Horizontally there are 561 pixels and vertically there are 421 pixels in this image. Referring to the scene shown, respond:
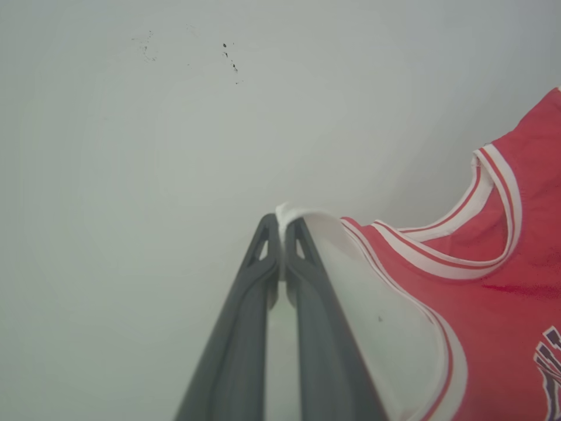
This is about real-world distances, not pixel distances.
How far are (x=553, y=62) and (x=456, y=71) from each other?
8.37 inches

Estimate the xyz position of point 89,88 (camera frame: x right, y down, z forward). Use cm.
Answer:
(-22.2, -14.2, 33.1)

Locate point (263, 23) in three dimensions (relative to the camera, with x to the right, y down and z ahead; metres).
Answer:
(-0.021, -0.233, 0.348)

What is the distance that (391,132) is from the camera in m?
0.427

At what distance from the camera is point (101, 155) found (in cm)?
35.6

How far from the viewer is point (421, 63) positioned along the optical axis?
0.404m

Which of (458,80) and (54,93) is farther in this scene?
(458,80)

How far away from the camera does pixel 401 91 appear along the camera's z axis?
411 mm

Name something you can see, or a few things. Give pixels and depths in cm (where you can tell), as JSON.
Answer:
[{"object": "garment", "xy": [551, 245]}, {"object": "pale wall", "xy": [95, 175], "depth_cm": 36.2}]

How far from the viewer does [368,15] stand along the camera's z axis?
1.213ft

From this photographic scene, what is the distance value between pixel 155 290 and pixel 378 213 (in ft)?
1.192

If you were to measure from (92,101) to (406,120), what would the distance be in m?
0.424

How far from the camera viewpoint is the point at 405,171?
0.453 m

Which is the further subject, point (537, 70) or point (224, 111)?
point (537, 70)

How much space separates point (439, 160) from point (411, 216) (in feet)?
0.339

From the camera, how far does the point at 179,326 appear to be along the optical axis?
1.489ft

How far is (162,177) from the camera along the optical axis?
14.96 inches
